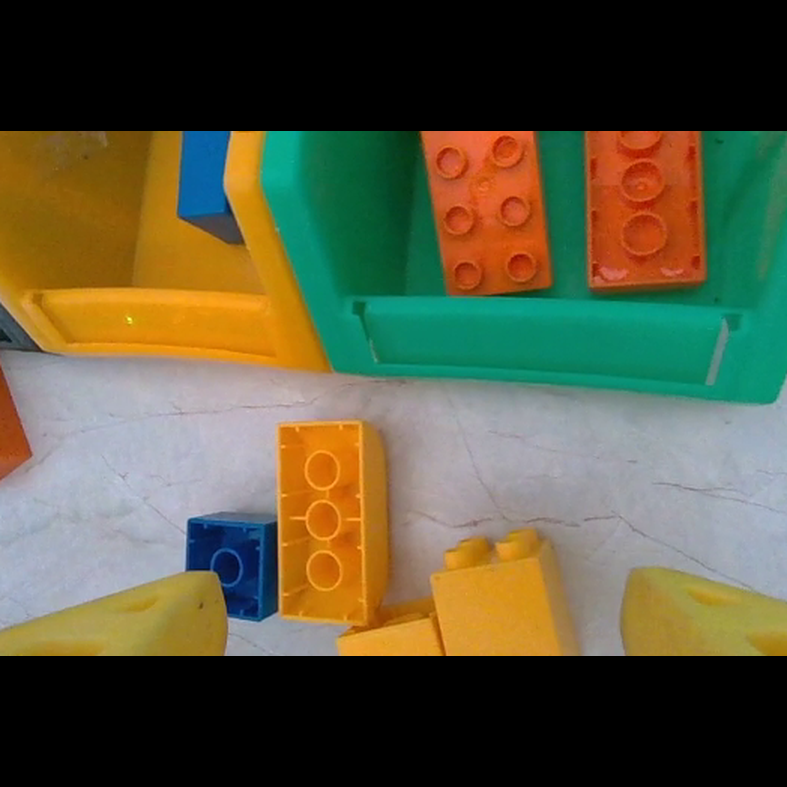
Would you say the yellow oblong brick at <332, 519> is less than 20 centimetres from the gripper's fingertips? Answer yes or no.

yes

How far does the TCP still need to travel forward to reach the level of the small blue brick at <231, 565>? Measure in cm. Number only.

8.5

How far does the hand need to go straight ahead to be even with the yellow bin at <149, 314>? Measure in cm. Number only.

11.3

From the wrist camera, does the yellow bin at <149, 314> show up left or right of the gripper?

left

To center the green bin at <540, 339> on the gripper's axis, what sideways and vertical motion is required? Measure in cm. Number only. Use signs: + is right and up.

(3.1, 1.4)

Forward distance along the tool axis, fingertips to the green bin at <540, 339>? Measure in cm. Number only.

7.4

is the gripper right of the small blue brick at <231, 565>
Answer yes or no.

yes

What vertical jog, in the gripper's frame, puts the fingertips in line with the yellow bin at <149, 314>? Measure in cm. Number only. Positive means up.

0.6

